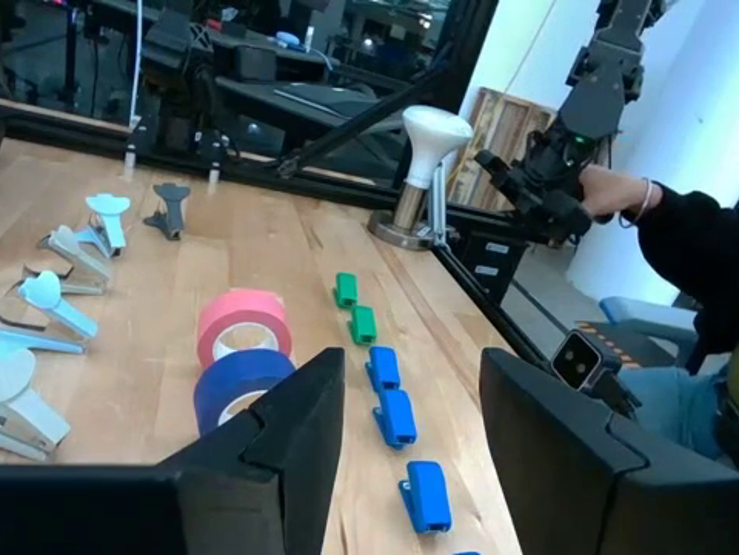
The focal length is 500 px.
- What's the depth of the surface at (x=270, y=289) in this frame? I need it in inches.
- Its depth is about 19.2 inches.
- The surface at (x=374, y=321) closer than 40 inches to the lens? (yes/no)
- yes
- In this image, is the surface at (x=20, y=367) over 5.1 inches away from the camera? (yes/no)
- yes
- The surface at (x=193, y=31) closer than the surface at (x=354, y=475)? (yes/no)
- no
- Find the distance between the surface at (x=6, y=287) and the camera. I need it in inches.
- Roughly 14.4 inches from the viewpoint.
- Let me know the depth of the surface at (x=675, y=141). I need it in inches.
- The surface at (x=675, y=141) sits about 98.3 inches away.
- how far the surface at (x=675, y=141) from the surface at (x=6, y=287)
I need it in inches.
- That's roughly 113.2 inches.
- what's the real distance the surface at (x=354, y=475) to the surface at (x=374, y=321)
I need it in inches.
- Roughly 6.5 inches.
